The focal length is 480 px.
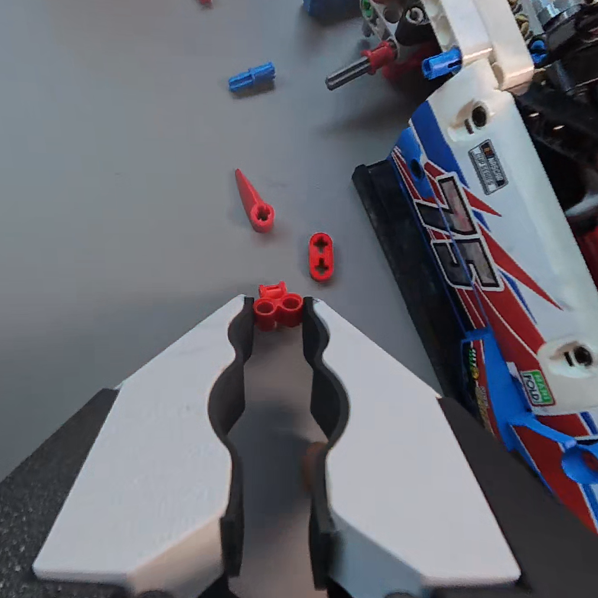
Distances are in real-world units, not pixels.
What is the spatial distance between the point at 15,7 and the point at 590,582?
0.21 meters

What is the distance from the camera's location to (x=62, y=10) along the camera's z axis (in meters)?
0.17

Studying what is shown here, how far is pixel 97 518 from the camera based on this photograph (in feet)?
0.22

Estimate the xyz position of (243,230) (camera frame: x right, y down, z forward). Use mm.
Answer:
(-19, -21, 160)

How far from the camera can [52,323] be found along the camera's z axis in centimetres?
14.8

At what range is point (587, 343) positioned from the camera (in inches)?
4.53

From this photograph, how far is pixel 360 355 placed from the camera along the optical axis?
10.6cm

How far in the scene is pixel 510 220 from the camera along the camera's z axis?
0.12m

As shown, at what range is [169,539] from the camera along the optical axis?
63 mm

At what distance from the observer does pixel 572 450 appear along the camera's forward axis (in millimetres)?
116

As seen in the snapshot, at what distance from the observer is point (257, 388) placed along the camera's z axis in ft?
0.49

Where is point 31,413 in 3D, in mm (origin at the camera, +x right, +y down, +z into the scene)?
(-84, 37, 142)

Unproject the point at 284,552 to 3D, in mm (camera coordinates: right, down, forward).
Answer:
(-5, 81, 142)
